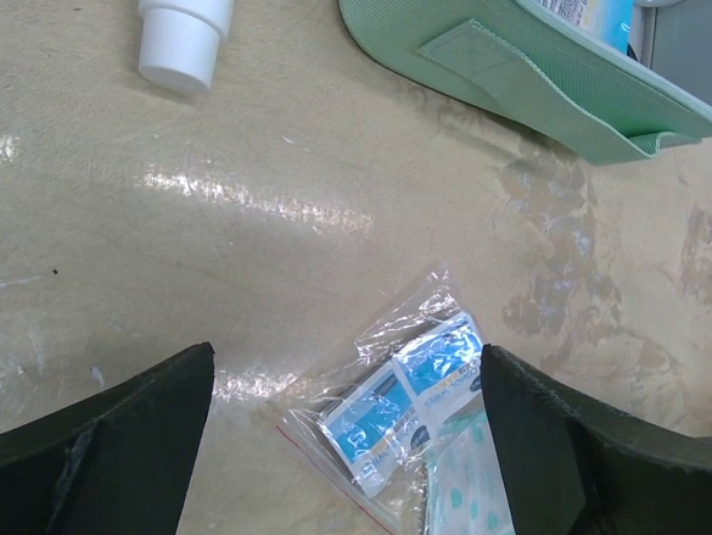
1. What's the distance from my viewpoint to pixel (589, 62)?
Approximately 197 millimetres.
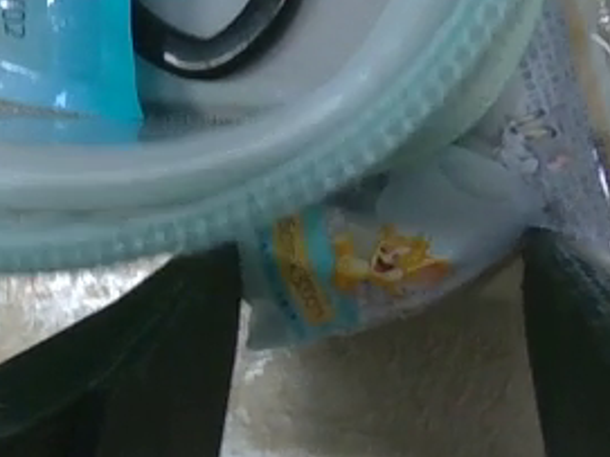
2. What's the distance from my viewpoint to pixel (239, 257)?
Approximately 148 millimetres.
